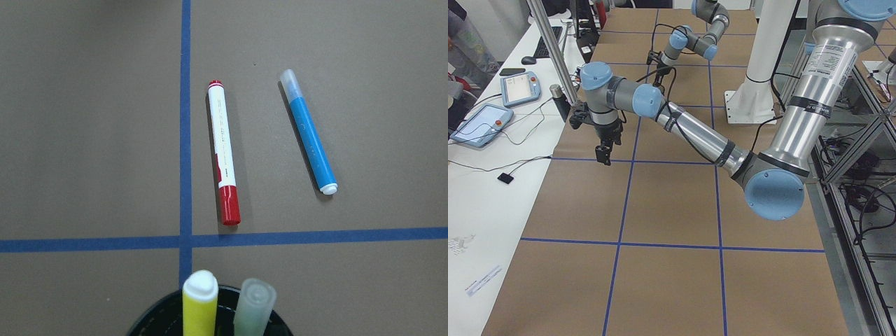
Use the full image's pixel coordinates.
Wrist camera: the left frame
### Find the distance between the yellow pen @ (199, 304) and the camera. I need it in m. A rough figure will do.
Around 0.17m.

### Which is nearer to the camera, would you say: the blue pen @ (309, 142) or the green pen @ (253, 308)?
The green pen.

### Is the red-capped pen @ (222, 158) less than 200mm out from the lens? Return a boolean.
False

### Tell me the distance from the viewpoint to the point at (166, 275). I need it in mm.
Around 251mm.

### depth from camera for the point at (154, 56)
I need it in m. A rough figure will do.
Around 0.34m.

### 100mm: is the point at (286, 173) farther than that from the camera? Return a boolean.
True

